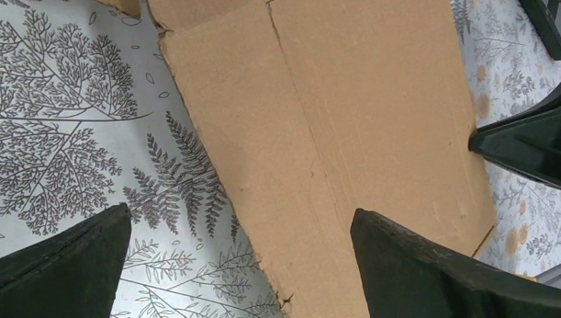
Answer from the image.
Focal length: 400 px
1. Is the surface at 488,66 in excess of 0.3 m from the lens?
yes
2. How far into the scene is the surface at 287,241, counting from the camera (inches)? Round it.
about 8 in
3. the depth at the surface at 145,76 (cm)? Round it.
about 22 cm
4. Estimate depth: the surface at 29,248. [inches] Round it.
about 4 in
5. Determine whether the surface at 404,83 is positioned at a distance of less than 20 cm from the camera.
no
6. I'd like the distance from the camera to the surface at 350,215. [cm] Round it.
about 25 cm
